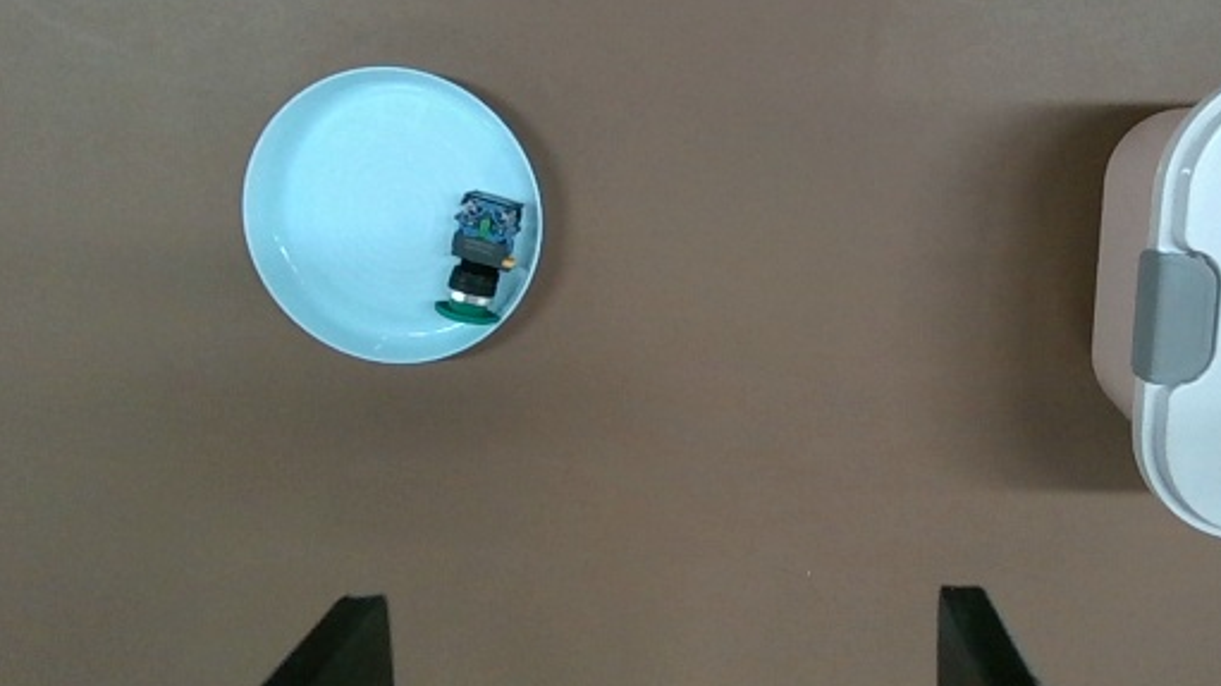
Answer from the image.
What displacement of the small blue-and-green switch near x=486, y=249, in camera-frame left/right, up/down and forward/back, would make it coincide with the light blue plate near x=352, y=235?
(A) 0.095 meters to the left; 0.009 meters up; 0.033 meters forward (B) 0.095 meters to the right; 0.009 meters up; 0.033 meters forward
(A) 0.095 meters to the left; 0.009 meters up; 0.033 meters forward
Based on the image, is the light blue plate near x=352, y=235 more than 0.12 meters across?
(A) Yes (B) No
(A) Yes
